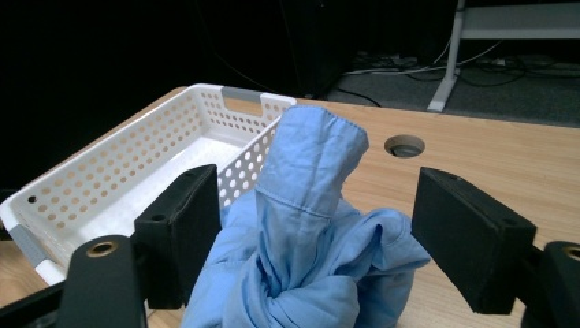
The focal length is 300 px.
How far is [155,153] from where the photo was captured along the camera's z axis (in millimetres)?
442

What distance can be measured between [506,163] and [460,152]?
4.8cm

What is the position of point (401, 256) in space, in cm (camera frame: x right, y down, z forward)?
(5.5, 4.6, 14.6)

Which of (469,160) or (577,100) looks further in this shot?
(577,100)

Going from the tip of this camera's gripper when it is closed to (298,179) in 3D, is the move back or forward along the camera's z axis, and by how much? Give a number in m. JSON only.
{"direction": "forward", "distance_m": 0.031}

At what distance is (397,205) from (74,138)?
134.2cm

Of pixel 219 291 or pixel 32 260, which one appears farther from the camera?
pixel 32 260

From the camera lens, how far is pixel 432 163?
35.4 centimetres

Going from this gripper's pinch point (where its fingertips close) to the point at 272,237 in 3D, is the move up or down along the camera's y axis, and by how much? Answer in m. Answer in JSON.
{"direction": "down", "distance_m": 0.030}

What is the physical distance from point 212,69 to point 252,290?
163.2 cm

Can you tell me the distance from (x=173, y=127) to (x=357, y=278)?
386 mm

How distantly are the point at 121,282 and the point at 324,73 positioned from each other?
5.692 feet

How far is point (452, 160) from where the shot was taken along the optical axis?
35.2 cm

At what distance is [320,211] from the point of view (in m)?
0.144

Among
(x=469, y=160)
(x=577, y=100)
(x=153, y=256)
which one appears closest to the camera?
(x=153, y=256)

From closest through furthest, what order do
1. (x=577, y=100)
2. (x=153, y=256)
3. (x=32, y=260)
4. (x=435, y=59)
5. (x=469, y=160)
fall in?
(x=153, y=256)
(x=32, y=260)
(x=469, y=160)
(x=577, y=100)
(x=435, y=59)

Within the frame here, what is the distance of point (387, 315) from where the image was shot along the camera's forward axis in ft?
0.601

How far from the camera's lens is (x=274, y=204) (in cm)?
14.6

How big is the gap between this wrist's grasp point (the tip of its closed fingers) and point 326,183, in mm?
33

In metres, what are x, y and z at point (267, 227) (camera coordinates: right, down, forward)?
(-0.011, 0.033, 0.156)

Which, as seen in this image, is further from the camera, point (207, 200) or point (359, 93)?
point (359, 93)

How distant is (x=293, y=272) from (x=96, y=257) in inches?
4.21

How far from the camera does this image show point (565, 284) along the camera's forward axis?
52 mm

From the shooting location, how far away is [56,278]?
224mm

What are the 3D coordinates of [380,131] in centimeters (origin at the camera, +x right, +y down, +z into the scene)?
(12.9, -4.5, 42.0)

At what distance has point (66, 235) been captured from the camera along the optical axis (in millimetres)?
368

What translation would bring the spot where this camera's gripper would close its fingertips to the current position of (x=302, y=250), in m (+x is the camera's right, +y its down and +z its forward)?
(-0.002, 0.036, 0.032)
